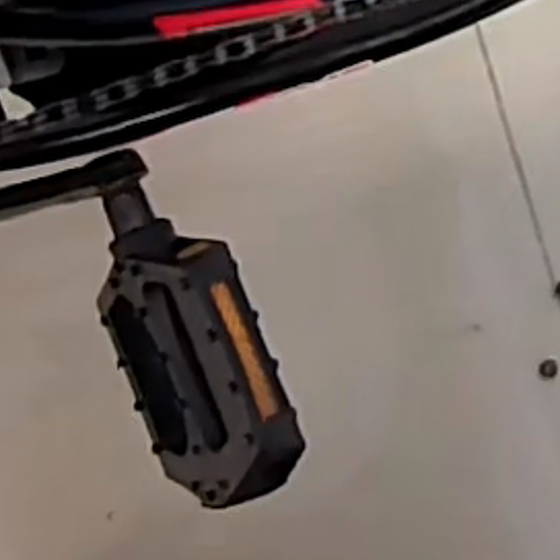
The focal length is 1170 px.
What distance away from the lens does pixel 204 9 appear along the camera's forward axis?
13.17 inches

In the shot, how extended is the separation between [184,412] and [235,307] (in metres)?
0.05

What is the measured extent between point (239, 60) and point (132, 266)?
123 mm

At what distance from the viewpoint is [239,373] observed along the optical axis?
337 mm

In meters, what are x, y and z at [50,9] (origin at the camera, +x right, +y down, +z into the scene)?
(-0.059, -0.070, 0.305)

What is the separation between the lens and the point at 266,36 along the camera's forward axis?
462 mm

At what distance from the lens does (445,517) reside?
68.3cm

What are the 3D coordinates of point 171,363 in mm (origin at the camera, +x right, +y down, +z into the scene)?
(-35, 27, 374)

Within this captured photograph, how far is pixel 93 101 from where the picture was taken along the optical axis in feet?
1.44

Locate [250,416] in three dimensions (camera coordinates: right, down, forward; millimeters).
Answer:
(-9, 40, 339)

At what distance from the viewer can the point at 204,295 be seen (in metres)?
0.34

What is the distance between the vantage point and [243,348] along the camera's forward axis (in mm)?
342

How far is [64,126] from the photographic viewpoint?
1.429ft

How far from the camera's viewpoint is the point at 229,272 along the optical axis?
352 millimetres
